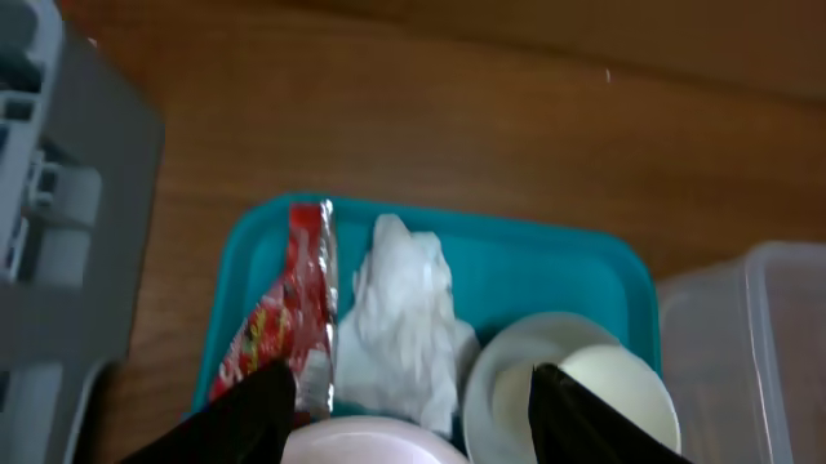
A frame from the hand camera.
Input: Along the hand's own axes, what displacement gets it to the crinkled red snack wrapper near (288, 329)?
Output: left 3.0 in, down 3.7 in, forward 5.2 in
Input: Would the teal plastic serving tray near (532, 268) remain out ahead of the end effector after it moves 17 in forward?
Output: no
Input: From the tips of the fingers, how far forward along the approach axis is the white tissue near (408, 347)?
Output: ~4.9 in
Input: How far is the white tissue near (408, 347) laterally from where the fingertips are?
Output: left 0.1 in
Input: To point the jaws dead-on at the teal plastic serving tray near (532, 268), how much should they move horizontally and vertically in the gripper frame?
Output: right 3.4 in, down 3.4 in
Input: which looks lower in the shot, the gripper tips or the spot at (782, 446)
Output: the spot at (782, 446)
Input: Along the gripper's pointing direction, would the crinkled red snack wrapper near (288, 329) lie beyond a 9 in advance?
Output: no
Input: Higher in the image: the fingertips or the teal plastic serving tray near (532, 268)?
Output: the teal plastic serving tray near (532, 268)
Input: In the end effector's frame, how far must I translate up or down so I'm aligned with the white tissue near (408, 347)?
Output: down 3.9 in
